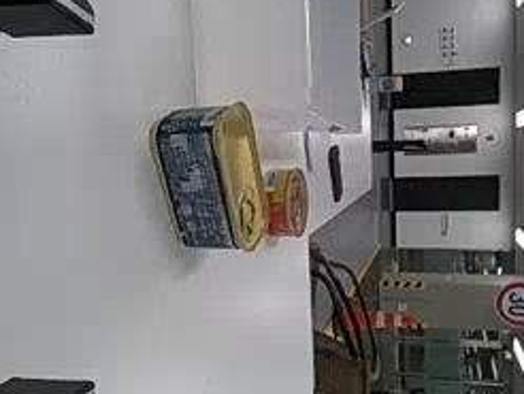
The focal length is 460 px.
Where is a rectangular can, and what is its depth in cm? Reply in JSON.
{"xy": [205, 152], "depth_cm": 30.3}
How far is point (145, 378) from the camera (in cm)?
31.3
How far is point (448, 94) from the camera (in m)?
7.70
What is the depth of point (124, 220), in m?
0.29
